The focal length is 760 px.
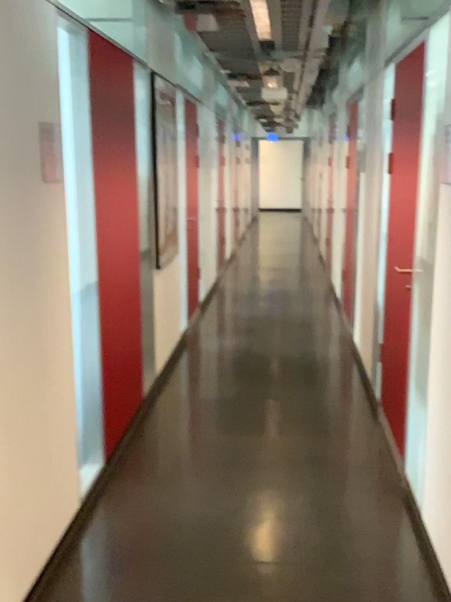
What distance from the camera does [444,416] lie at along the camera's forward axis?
2.71m

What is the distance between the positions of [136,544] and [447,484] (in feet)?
4.32

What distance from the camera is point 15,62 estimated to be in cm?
252

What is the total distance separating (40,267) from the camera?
9.21ft

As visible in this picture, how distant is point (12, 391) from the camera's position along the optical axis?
2545 mm

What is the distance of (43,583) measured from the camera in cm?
285

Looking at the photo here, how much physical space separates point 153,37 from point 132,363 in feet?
7.07

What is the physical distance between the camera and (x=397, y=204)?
12.1 ft

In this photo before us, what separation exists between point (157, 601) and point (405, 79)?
2503mm

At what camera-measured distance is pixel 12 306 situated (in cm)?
251

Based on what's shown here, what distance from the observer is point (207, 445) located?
4249mm

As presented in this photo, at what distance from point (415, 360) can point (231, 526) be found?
47.0 inches

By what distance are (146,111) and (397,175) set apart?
6.52 feet

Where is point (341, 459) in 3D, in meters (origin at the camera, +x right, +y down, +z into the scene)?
(0.63, 0.86, 4.07)

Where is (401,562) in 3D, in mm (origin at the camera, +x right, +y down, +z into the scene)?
(704, 1043, 2994)

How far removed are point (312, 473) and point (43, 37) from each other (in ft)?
7.91

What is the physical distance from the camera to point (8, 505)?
2.51m

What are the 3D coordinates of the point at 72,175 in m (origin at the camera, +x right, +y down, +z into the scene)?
(-0.68, -0.56, 3.40)
